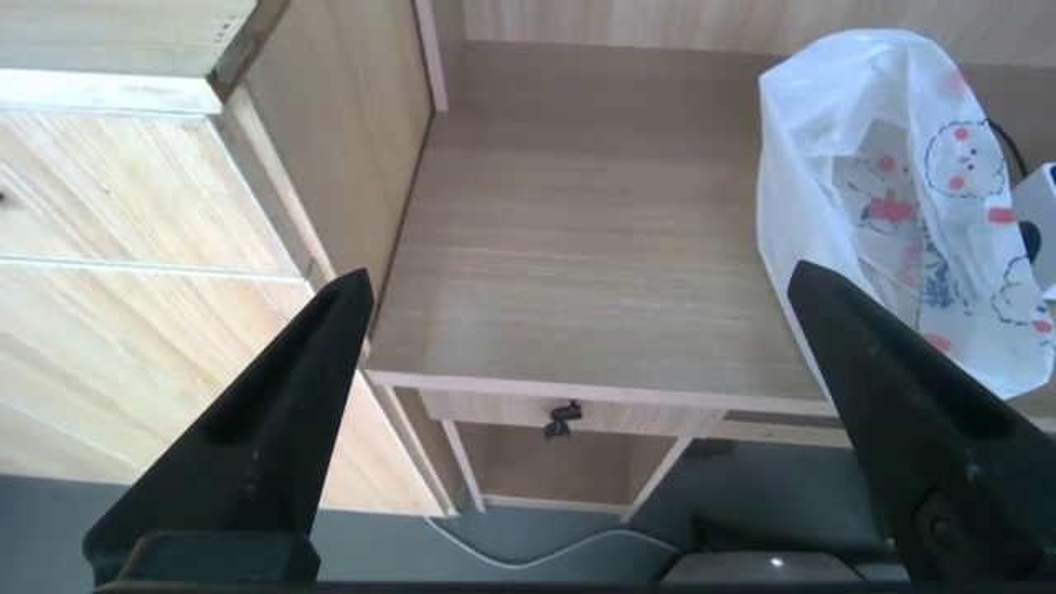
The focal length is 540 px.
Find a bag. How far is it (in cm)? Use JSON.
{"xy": [908, 197], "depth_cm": 51.1}
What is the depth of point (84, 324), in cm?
42.1
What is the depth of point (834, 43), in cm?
46.1
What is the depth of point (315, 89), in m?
0.32
